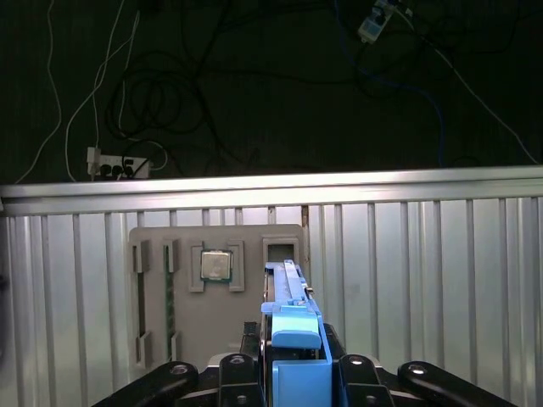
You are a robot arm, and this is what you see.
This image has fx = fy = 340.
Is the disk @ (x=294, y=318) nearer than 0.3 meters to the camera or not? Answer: Yep.
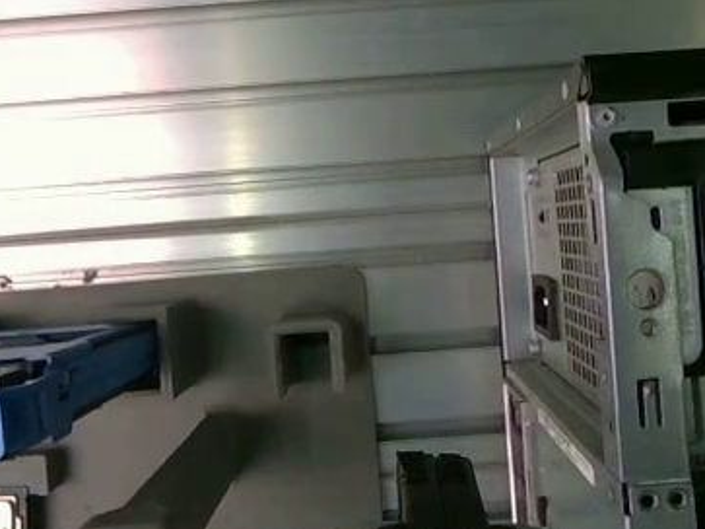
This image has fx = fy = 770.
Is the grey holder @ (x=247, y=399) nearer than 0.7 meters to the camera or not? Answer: Yep.
